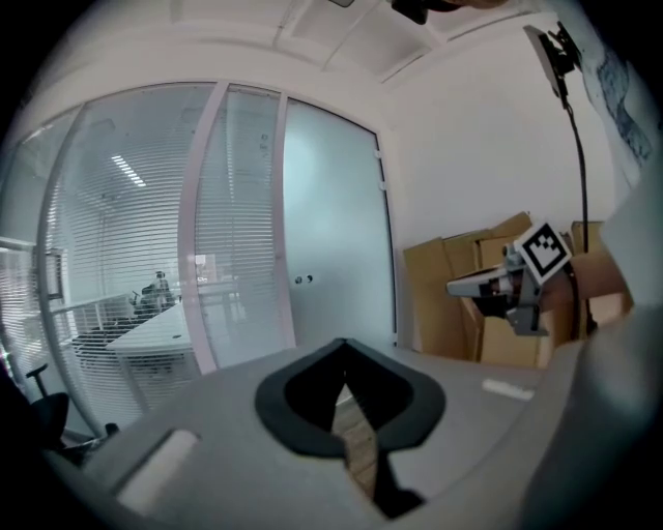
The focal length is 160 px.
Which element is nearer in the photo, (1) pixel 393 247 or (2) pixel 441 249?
(2) pixel 441 249

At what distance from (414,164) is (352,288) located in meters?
1.20

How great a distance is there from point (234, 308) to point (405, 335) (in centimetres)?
135.2

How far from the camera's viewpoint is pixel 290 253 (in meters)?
0.80

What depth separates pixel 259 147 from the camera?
68.1 centimetres

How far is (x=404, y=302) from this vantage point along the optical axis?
126.2cm

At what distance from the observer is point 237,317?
63.2cm

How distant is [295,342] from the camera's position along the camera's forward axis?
0.77 m

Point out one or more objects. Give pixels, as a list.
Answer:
- frosted glass door [337, 228]

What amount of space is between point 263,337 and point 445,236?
4.366 ft

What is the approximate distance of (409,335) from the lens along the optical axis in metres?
1.31

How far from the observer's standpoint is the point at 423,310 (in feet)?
3.13

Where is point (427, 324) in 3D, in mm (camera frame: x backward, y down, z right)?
(-925, 420, 610)

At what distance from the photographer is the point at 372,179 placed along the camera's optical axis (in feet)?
3.80

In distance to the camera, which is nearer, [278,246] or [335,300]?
[278,246]

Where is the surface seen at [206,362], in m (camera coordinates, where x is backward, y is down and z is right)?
(-0.517, 0.461, -0.595)

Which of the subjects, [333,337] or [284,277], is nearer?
[284,277]

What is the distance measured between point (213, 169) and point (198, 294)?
58.8 cm
